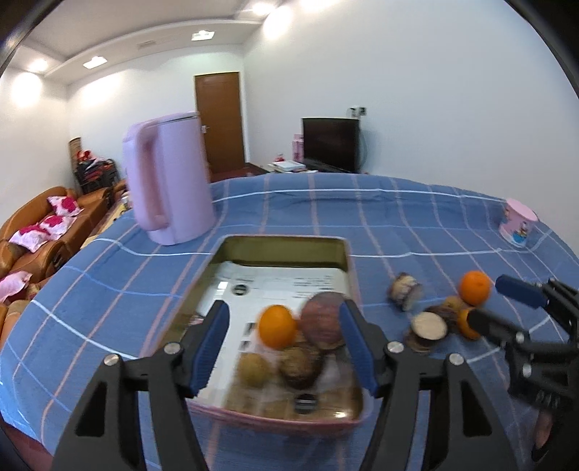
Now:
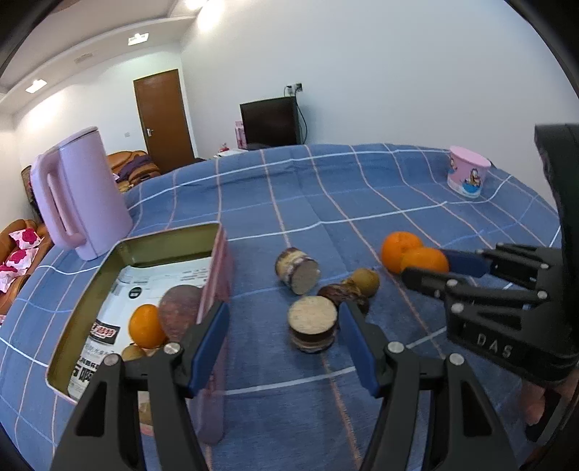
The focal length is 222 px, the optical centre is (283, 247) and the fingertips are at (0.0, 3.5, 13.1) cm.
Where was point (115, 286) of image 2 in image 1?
[215, 280]
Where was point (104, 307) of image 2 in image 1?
[205, 299]
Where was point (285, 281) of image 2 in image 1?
[397, 298]
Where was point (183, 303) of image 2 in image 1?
[340, 308]
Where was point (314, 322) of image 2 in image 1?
[431, 331]
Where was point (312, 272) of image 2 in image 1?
[418, 294]
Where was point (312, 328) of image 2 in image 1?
[430, 335]
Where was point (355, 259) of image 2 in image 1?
[440, 288]
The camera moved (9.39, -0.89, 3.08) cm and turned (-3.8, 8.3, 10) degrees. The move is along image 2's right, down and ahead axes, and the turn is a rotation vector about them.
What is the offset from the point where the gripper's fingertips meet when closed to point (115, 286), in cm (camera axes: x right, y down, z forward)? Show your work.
In image 1: (215, 280)
Lens distortion: too large to triangulate
Depth ≈ 20.8 cm
Right of the camera ≈ -20.1 cm
Down from the camera ≈ 4.7 cm
From the fingertips = (right, down, depth) - fingertips = (-20.1, 4.7, 20.8) - (0.0, 3.5, 13.1) = (-20.1, 1.2, 7.7) cm
Would closing now pinch that exact spot? no
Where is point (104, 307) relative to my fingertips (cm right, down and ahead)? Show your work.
In image 1: (205, 299)
Lens distortion: too large to triangulate
Depth ≈ 18.0 cm
Right of the camera ≈ -19.8 cm
Down from the camera ≈ 6.6 cm
From the fingertips = (right, down, depth) - fingertips = (-19.8, 6.6, 18.0) - (0.0, 3.5, 13.1) = (-19.8, 3.1, 4.9) cm
Would closing now pinch that exact spot? no
